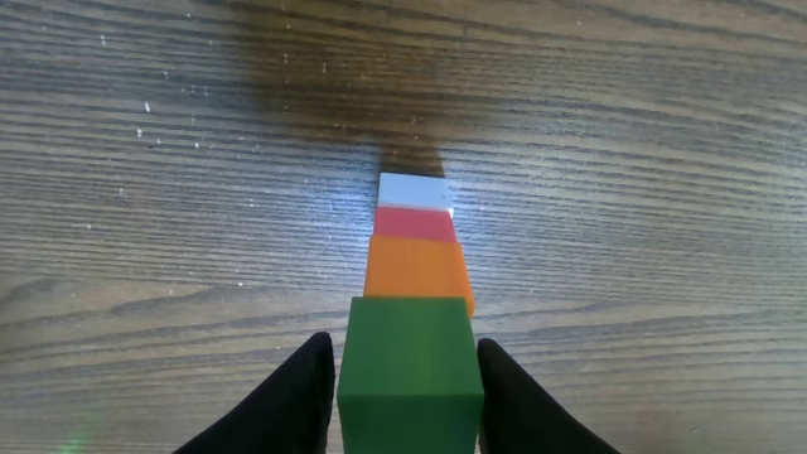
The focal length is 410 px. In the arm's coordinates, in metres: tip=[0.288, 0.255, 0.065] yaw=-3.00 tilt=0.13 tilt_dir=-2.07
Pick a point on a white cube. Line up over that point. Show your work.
White cube: at (414, 192)
Going straight down, the gripper lands at: (405, 353)
Offset right in the picture ≈ 0.005 m
Offset up in the picture ≈ 0.012 m
Picture right, in the arm's axes = (cos(yaw), sin(yaw)) = (cos(-3.00), sin(-3.00)) = (-0.990, -0.141)
Picture up, in the arm's axes = (-sin(yaw), cos(yaw)) = (0.141, -0.990)
Move = offset right × picture right + offset up × picture up = 0.005 × (-0.990, -0.141) + 0.012 × (0.141, -0.990) = (-0.003, -0.013) m
New position = tip + move = (0.288, 0.255) + (-0.003, -0.013) = (0.285, 0.242) m
Distance to move = √((-0.003)² + (-0.013)²) = 0.013 m
Lined up to begin with (within 0.02 m)? 0.013 < 0.02, so yes
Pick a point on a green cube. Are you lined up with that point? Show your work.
Green cube: at (410, 386)
Going straight down, the gripper lands at: (405, 353)
Offset right in the picture ≈ 0.001 m
Offset up in the picture ≈ 0.012 m (measured parallel to the ground, though from here the point appears below the landing spot)
Picture right, in the arm's axes = (cos(yaw), sin(yaw)) = (cos(-3.00), sin(-3.00)) = (-0.990, -0.141)
Picture up, in the arm's axes = (-sin(yaw), cos(yaw)) = (0.141, -0.990)
Move = offset right × picture right + offset up × picture up = 0.001 × (-0.990, -0.141) + 0.012 × (0.141, -0.990) = (0.001, -0.012) m
New position = tip + move = (0.288, 0.255) + (0.001, -0.012) = (0.289, 0.243) m
Distance to move = √(0.001² + (-0.012)²) = 0.012 m
Lined up (within 0.02 m)? 0.012 < 0.02, so yes
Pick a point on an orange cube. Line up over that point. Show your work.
Orange cube: at (418, 271)
Going straight down, the gripper lands at: (405, 353)
Offset right in the picture ≈ 0.004 m
Offset up in the picture ≈ 0.013 m
Picture right, in the arm's axes = (cos(yaw), sin(yaw)) = (cos(-3.00), sin(-3.00)) = (-0.990, -0.141)
Picture up, in the arm's axes = (-sin(yaw), cos(yaw)) = (0.141, -0.990)
Move = offset right × picture right + offset up × picture up = 0.004 × (-0.990, -0.141) + 0.013 × (0.141, -0.990) = (-0.002, -0.013) m
New position = tip + move = (0.288, 0.255) + (-0.002, -0.013) = (0.286, 0.242) m
Distance to move = √((-0.002)² + (-0.013)²) = 0.013 m
Lined up to begin with (within 0.02 m)? 0.013 < 0.02, so yes
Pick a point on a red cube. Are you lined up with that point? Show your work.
Red cube: at (414, 223)
Going straight down, the gripper lands at: (405, 353)
Offset right in the picture ≈ 0.004 m
Offset up in the picture ≈ 0.013 m
Picture right, in the arm's axes = (cos(yaw), sin(yaw)) = (cos(-3.00), sin(-3.00)) = (-0.990, -0.141)
Picture up, in the arm's axes = (-sin(yaw), cos(yaw)) = (0.141, -0.990)
Move = offset right × picture right + offset up × picture up = 0.004 × (-0.990, -0.141) + 0.013 × (0.141, -0.990) = (-0.002, -0.013) m
New position = tip + move = (0.288, 0.255) + (-0.002, -0.013) = (0.286, 0.242) m
Distance to move = √((-0.002)² + (-0.013)²) = 0.013 m
Lined up (within 0.02 m)? 0.013 < 0.02, so yes
